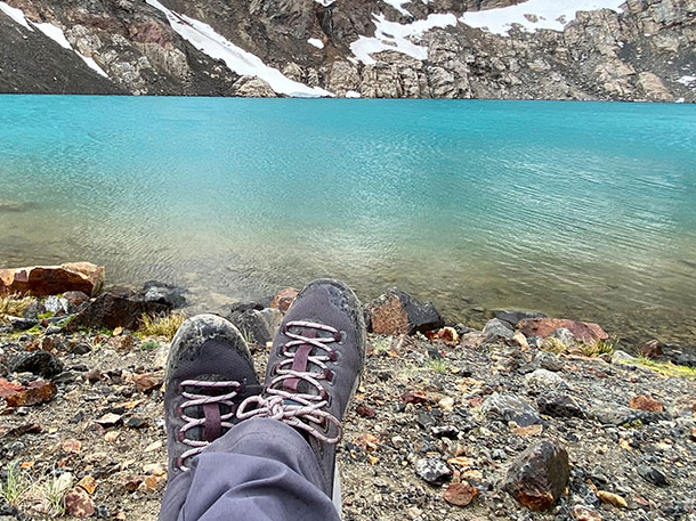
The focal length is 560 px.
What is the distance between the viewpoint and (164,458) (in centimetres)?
287

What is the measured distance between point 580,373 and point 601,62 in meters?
81.4

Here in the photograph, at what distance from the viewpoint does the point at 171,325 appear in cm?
512

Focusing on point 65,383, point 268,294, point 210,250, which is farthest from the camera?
point 210,250

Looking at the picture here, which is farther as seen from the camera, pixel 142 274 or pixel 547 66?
pixel 547 66

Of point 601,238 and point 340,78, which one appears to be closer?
point 601,238

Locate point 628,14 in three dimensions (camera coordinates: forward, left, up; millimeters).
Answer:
(79009, -36913, 33858)

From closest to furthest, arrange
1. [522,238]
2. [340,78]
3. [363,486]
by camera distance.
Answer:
[363,486] < [522,238] < [340,78]

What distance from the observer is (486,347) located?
583 centimetres

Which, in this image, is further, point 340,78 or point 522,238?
point 340,78

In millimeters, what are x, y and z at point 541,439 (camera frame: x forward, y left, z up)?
(3313, -948, -881)

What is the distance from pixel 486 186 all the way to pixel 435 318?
10.7m

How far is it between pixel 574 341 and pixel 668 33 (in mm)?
85954

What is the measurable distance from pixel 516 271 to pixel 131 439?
7550mm

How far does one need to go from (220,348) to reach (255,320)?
7.84ft

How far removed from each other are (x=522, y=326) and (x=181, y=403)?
5.00m

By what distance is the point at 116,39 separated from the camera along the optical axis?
172ft

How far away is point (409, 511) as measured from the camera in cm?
262

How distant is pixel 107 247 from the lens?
28.7 feet

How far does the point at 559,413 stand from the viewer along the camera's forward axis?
3776 millimetres

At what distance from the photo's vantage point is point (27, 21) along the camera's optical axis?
1814 inches

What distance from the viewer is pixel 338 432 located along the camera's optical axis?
108 inches

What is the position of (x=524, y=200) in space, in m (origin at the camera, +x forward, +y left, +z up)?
(15.03, -4.25, 1.67)
